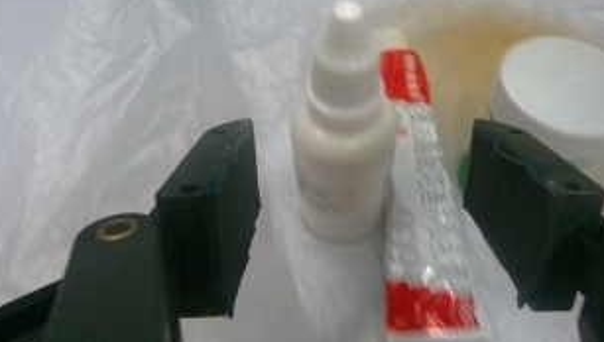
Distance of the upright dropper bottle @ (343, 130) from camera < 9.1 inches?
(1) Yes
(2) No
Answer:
(1)
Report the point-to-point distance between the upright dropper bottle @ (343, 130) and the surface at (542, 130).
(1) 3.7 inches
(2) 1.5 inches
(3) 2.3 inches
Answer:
(3)
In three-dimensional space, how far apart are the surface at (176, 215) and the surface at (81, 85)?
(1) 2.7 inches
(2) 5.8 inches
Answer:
(2)
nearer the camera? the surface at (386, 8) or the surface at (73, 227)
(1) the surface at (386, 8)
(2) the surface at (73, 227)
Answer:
(2)
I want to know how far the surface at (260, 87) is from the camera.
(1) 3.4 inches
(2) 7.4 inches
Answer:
(2)
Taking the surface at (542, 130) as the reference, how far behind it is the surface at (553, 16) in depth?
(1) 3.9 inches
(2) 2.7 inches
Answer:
(1)
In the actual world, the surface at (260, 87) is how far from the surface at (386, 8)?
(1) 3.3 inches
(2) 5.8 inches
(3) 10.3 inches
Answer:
(1)
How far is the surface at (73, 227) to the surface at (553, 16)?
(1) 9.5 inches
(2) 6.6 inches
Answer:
(1)
